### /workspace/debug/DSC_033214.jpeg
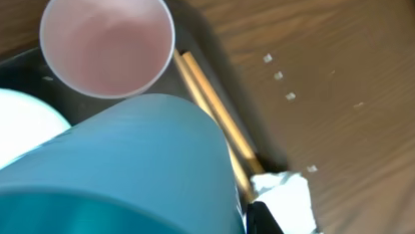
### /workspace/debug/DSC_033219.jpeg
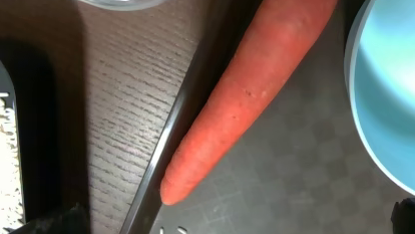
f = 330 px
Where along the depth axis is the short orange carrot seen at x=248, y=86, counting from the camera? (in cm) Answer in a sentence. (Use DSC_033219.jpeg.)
I'd estimate 14.4 centimeters.

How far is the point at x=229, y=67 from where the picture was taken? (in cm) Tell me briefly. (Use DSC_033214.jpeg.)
29.6 centimeters, roughly.

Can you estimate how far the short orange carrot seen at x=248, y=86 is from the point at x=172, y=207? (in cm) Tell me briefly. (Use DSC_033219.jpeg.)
Close to 9.3 centimeters.

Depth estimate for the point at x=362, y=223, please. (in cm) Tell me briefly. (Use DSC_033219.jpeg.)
Depth: 18.9 centimeters.

